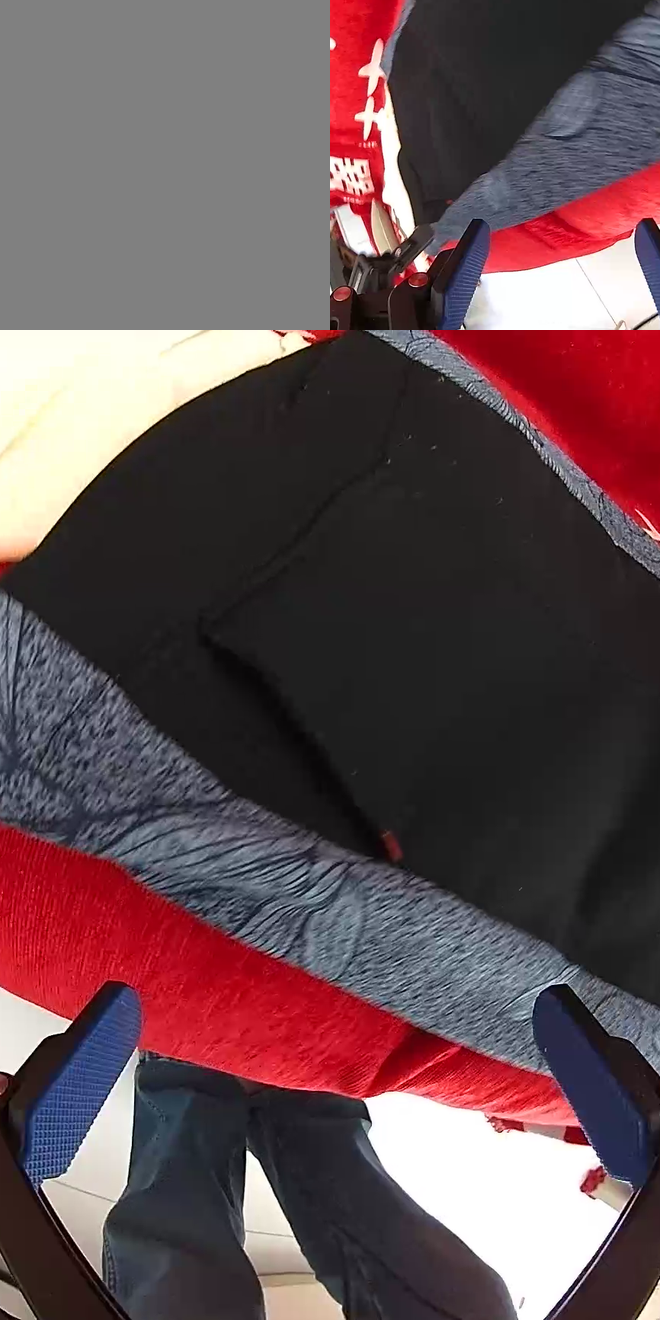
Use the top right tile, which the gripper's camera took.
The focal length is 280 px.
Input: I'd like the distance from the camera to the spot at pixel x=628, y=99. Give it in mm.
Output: 99
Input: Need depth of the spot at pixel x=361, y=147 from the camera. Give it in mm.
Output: 1032
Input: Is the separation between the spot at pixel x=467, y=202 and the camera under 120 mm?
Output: nope
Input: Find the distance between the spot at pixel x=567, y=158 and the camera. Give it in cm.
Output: 14.5
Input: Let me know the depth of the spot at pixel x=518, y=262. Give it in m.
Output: 0.344
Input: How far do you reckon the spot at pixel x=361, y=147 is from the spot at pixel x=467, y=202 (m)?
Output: 0.930
